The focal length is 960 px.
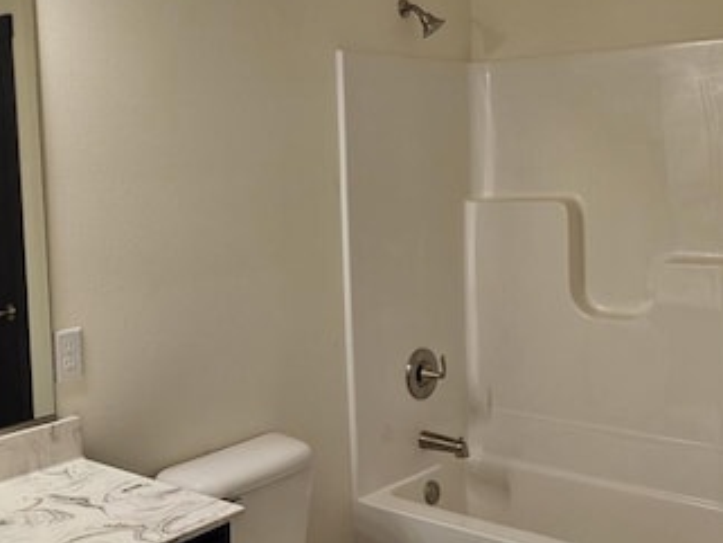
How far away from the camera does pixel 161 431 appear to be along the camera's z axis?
2.39 metres

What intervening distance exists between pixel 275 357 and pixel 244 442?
0.27 meters

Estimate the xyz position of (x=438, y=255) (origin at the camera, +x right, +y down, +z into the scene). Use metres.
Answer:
(0.26, -0.05, 3.29)

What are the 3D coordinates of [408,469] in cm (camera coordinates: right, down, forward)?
(15, 65, 320)

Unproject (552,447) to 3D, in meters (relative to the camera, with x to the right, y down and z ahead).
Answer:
(0.64, 0.59, 3.32)

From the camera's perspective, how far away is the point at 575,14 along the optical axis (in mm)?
3223

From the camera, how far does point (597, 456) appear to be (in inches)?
127

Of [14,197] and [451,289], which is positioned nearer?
[14,197]

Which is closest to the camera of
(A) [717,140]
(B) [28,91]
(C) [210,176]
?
(B) [28,91]

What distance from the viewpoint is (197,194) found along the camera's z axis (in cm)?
246

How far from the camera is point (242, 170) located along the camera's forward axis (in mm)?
2584

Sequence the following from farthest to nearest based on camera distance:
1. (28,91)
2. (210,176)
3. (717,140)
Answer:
(717,140) > (210,176) > (28,91)

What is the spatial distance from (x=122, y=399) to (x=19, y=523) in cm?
57

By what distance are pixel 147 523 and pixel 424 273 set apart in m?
1.67

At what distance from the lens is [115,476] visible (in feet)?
6.66

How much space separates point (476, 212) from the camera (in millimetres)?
3399

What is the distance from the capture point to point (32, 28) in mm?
2031

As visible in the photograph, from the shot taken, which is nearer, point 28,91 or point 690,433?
point 28,91

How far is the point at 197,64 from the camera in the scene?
7.99 feet

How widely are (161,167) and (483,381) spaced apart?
158 centimetres

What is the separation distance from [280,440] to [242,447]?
0.12 metres

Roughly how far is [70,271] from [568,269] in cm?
171
